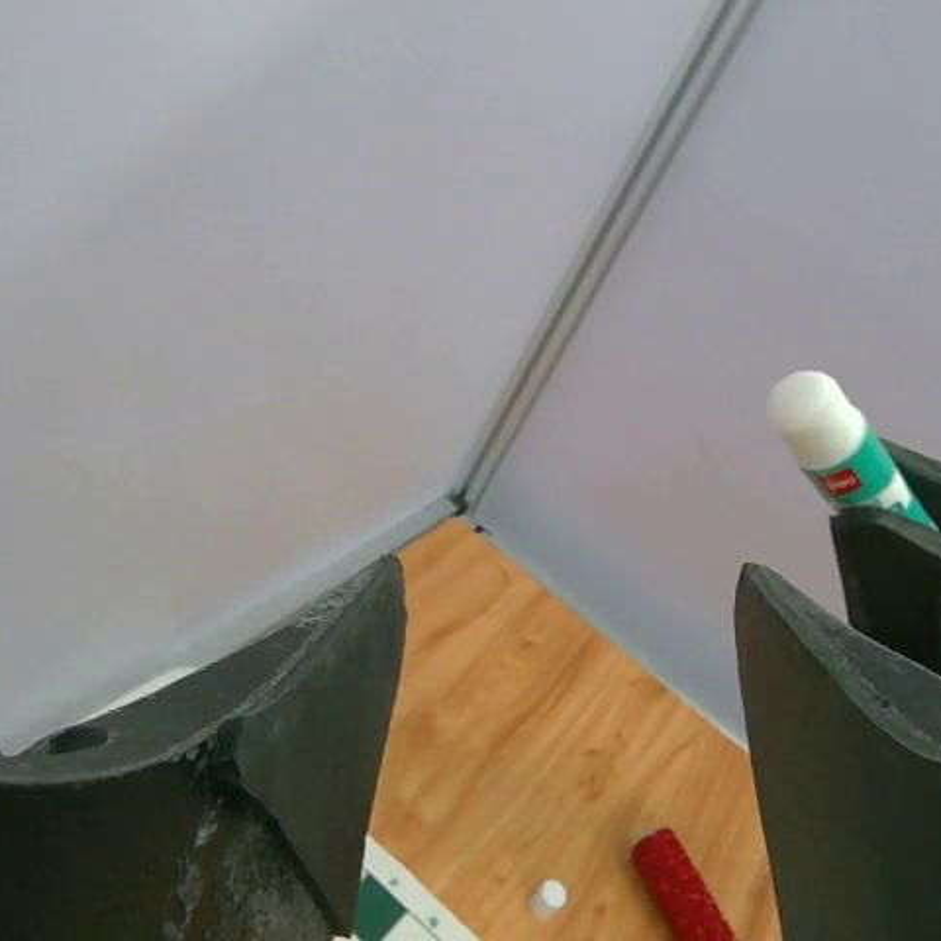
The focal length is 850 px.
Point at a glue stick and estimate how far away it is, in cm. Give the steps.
Pixel: (841, 455)
Endpoints: (813, 484), (877, 439)
Apparent size = √((877 - 813)² + (484 - 439)²) = 78 px
Real size ≈ 1.8 cm
Distance from the camera = focal length · real size / apparent size = 850 · 1.8 / 78 = 19.6 cm
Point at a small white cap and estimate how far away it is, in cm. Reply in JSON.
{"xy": [547, 900], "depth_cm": 61.7}
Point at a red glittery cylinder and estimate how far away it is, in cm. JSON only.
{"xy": [657, 851], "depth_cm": 66.5}
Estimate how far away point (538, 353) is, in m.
0.87
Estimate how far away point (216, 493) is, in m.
0.55
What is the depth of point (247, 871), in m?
0.08
